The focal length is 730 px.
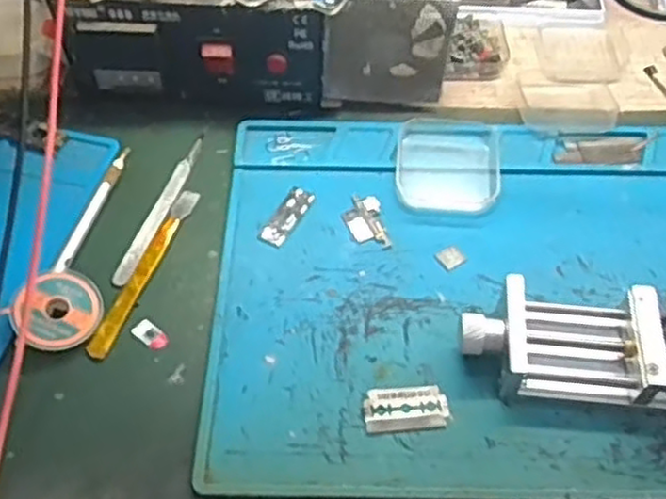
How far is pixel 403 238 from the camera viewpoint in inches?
16.81

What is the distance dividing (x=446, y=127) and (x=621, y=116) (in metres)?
0.117

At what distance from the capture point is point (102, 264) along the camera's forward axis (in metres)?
0.412

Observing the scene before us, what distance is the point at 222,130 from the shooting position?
0.479 meters

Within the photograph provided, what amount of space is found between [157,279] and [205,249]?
33 mm

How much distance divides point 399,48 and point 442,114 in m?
0.058

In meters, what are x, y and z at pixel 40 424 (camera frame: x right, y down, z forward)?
(-0.144, 0.086, 0.361)

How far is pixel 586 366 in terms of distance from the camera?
369mm

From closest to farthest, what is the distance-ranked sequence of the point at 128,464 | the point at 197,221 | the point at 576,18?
the point at 128,464 → the point at 197,221 → the point at 576,18

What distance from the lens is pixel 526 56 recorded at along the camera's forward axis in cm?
54.1

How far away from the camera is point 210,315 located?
1.305ft

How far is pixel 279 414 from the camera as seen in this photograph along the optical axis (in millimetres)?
364

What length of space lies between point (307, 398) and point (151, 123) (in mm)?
226

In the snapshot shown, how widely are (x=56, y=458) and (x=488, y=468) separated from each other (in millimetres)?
207

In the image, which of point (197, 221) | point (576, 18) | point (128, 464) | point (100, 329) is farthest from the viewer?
point (576, 18)

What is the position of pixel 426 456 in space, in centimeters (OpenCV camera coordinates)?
(4.5, 10.0, 35.2)

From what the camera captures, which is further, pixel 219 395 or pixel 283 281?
pixel 283 281

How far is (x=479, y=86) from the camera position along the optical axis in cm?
51.6

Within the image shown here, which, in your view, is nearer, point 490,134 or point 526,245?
point 526,245

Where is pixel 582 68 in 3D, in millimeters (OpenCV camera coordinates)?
(179, -130, 521)

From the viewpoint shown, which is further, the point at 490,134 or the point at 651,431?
the point at 490,134

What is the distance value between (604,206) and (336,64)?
188 millimetres

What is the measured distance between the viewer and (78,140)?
0.472 metres
